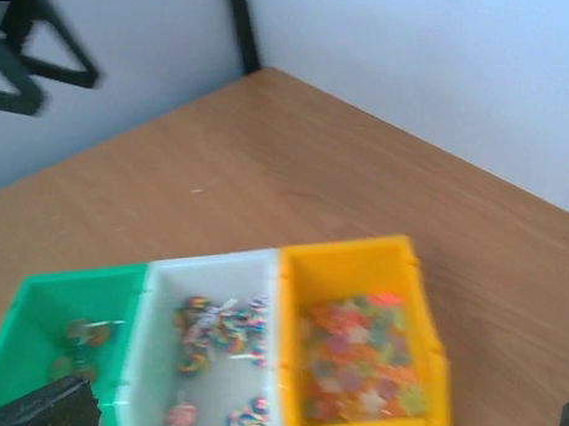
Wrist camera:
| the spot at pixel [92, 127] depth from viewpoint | 32.5 in |
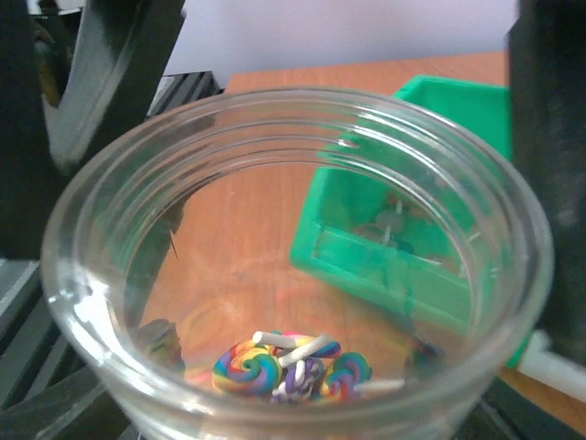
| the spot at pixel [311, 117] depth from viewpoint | 3.5 in |
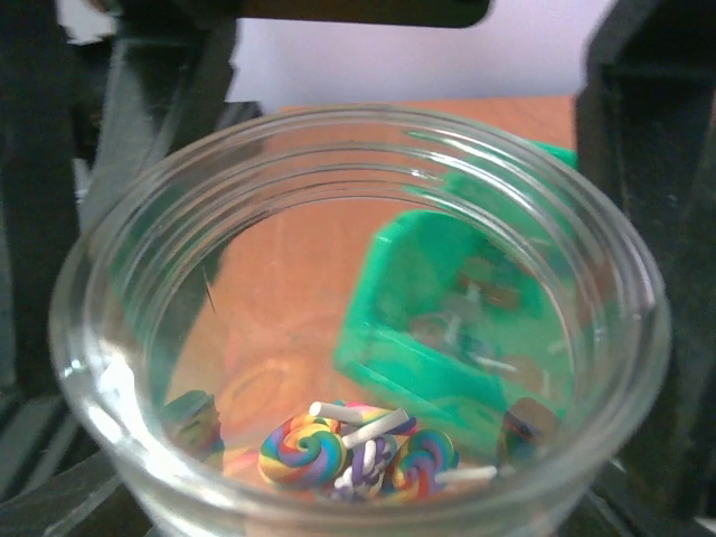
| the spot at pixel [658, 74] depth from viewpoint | 2.7 in |
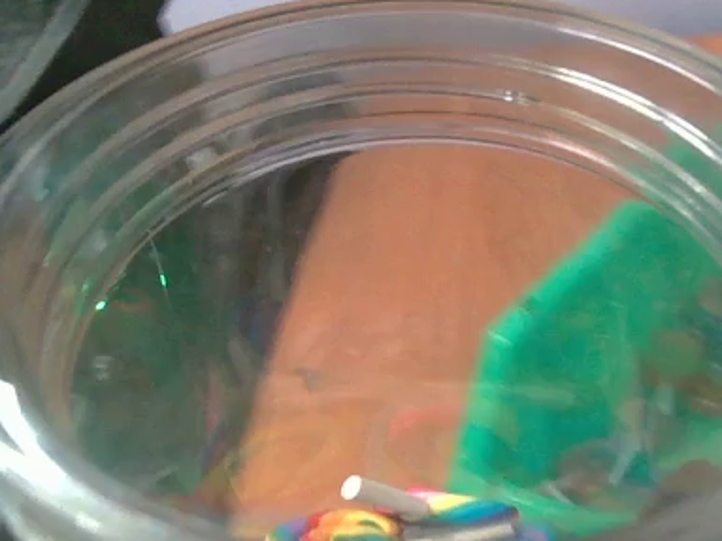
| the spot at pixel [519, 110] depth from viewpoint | 3.4 in |
